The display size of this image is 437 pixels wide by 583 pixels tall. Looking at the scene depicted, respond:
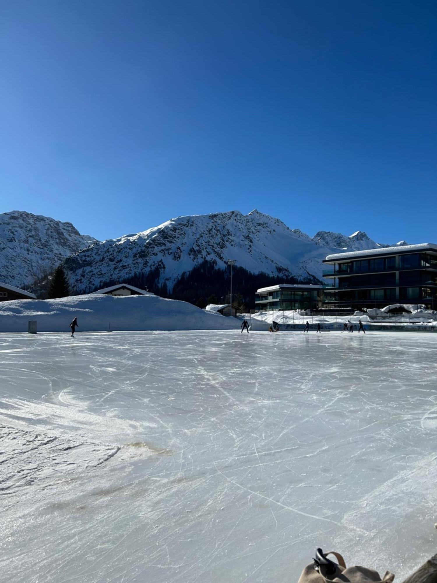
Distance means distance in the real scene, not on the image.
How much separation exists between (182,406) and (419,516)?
4106mm

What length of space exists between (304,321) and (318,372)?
124ft

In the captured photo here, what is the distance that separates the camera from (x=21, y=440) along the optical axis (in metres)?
4.46

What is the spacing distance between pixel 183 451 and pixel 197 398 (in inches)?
109

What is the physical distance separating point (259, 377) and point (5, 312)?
1251 inches

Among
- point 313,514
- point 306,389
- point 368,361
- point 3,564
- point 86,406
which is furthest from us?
point 368,361

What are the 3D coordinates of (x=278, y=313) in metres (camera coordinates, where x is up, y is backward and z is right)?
(-3.27, -57.88, 9.10)

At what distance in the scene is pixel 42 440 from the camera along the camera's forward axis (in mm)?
4465

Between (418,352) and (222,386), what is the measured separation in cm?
1157

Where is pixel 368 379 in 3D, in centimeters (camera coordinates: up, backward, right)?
(-208, -903, 353)

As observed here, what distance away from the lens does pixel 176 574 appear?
2.14 metres

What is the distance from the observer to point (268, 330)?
40.9m

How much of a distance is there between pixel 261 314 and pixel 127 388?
50614 millimetres

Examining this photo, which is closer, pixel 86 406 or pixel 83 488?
pixel 83 488

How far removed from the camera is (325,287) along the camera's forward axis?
66.4 m

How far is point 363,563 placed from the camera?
7.29ft

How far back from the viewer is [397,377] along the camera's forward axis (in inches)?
376

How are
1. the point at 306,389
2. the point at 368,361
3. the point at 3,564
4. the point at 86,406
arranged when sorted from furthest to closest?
the point at 368,361
the point at 306,389
the point at 86,406
the point at 3,564

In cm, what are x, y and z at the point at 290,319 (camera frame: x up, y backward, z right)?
(-363, -4966, 927)

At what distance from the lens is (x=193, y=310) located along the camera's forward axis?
1682 inches

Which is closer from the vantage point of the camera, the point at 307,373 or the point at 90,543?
the point at 90,543

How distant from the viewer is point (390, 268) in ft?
191

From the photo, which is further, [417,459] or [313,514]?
[417,459]
